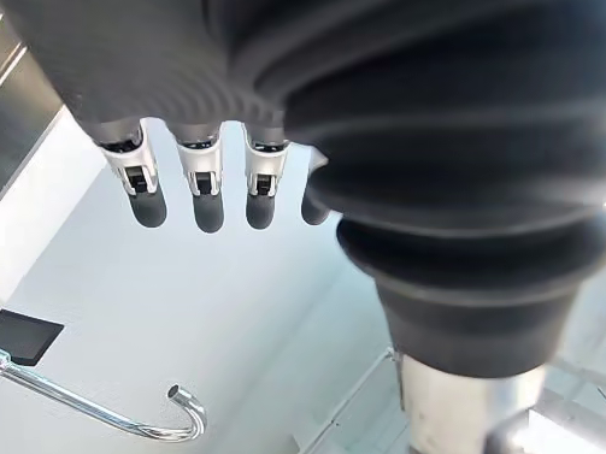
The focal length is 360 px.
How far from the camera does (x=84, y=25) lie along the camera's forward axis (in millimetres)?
69

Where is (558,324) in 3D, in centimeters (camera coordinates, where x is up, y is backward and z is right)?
(-1.9, -7.1, 4.9)

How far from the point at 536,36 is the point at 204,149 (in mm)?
125

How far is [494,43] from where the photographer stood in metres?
0.050

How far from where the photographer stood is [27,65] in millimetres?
493

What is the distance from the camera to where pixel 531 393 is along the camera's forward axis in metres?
0.082

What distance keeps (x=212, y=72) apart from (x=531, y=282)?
6.9 cm

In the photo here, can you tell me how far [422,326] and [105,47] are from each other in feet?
0.272

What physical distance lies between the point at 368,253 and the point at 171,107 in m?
0.055

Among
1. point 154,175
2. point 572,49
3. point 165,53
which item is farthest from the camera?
point 154,175

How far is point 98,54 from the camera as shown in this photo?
7.4 centimetres

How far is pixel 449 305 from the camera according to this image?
0.214 ft

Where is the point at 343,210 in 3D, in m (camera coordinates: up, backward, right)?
(0.003, -0.068, 0.008)

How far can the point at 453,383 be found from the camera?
78 mm

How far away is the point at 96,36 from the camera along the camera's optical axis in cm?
7.1

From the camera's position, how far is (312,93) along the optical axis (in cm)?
6.6

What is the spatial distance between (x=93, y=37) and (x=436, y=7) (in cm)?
6.1

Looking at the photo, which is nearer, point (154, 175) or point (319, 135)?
point (319, 135)

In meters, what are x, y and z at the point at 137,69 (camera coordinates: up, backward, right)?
(0.032, -0.076, -0.034)

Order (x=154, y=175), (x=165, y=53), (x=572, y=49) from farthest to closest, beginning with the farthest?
(x=154, y=175)
(x=165, y=53)
(x=572, y=49)

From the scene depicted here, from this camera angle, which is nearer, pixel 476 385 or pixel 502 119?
pixel 502 119
